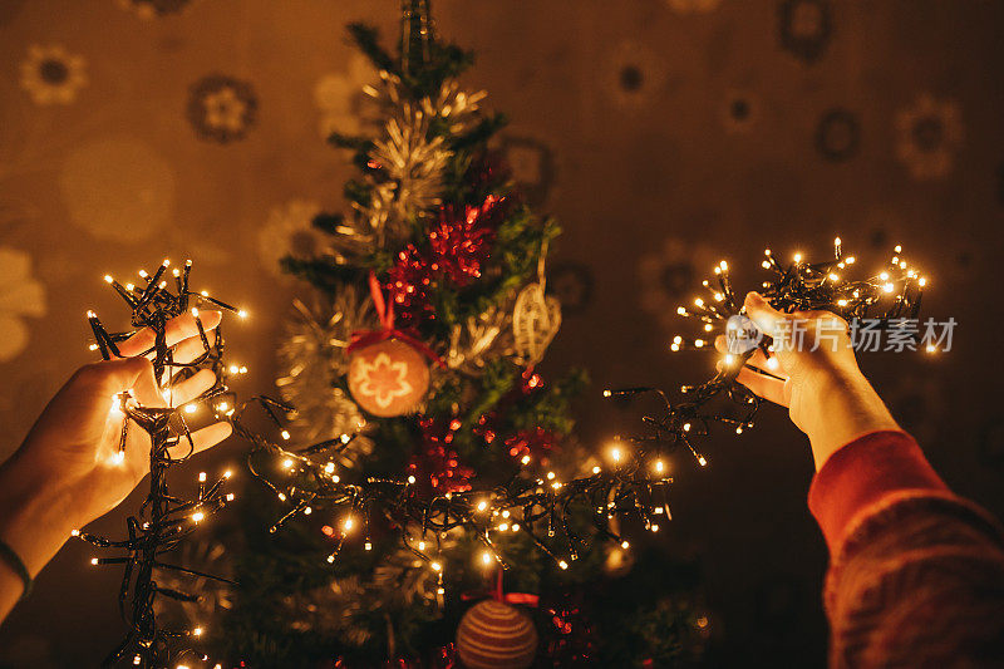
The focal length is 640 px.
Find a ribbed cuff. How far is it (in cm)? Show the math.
Position in the image: (866, 480)
Endpoints: (812, 513), (919, 447)
Apparent size = √((919 − 812)² + (513 − 447)²) = 126 px
Real size ≈ 9.0 cm
Distance = focal length × real size / apparent size = 640 × 9.0 / 126 = 45.7 cm
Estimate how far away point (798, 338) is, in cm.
57.5
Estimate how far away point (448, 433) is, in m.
0.67
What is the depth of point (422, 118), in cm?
61.3
